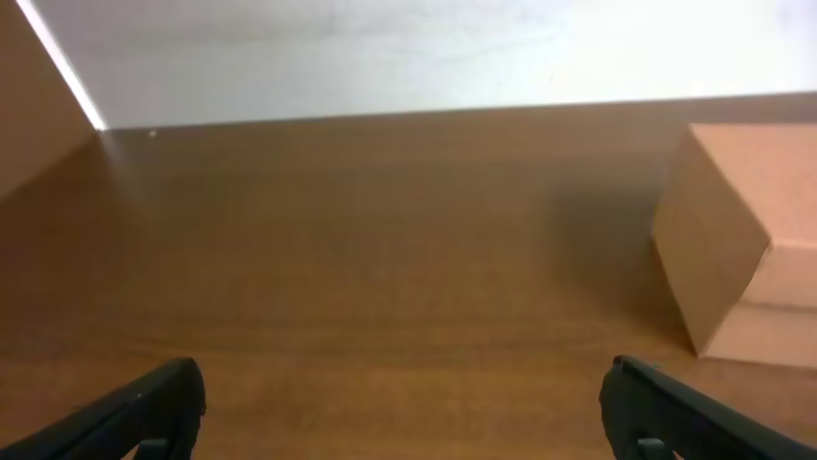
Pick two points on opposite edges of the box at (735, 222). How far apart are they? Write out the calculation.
Physical size ≈ 15.9 cm
Edge pixels: (735, 125), (735, 358)
Size in the image = 358 − 125 = 233 px
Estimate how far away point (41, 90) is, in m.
0.575
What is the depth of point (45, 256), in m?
0.415
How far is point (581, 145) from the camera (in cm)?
49.4
